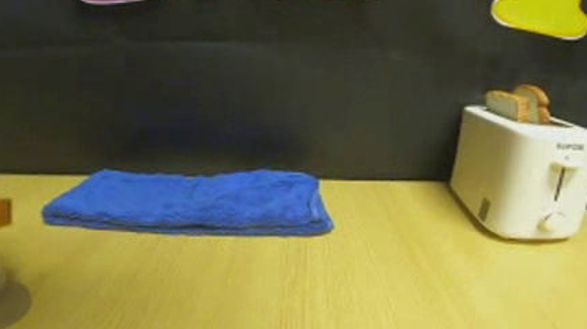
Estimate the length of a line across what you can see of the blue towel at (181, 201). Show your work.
True span ~ 36.5 cm
Edges: (52, 201), (322, 203)
Span in the image = sqrt((322 - 52)**2 + (203 - 201)**2) = 270 px
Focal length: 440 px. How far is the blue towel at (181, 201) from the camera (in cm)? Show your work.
Distance from the camera = focal length * true span / span in the image = 440 * 36.5 / 270 = 59.5 cm
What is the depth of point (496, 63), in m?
0.549
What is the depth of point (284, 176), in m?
0.648
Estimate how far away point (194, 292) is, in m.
0.400
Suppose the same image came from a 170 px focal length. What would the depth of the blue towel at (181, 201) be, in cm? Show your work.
Distance from the camera = focal length * true span / span in the image = 170 * 36.5 / 270 = 23.0 cm
